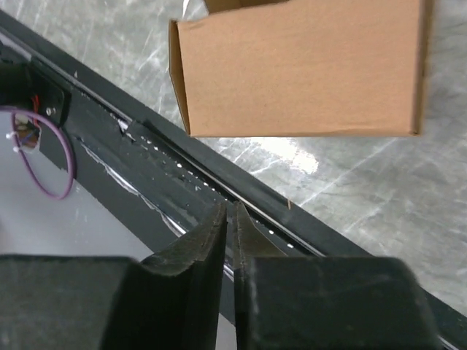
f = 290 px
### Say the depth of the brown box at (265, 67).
In this image, the depth of the brown box is roughly 13 cm.

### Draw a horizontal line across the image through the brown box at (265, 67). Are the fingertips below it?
Yes.

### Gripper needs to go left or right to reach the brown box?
The side of the gripper that the brown box is on is the right.

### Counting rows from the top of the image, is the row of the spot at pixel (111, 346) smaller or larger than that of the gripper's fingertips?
The row number is larger for the spot at pixel (111, 346).

